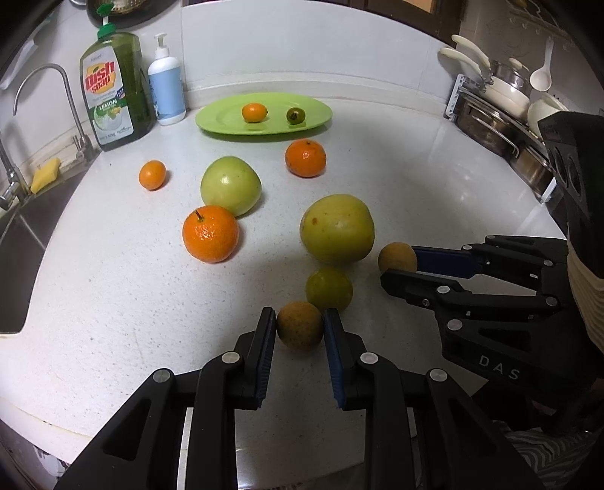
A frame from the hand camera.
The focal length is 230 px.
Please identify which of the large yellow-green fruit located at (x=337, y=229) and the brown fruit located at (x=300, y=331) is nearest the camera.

the brown fruit

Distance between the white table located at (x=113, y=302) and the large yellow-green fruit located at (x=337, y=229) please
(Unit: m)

~0.175m

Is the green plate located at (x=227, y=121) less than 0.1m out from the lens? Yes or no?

no

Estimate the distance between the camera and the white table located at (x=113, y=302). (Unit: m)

~0.136m

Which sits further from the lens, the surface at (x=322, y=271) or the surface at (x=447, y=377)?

the surface at (x=322, y=271)

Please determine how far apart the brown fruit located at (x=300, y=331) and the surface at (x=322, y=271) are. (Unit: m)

~0.040m

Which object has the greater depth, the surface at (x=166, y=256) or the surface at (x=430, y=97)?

the surface at (x=430, y=97)

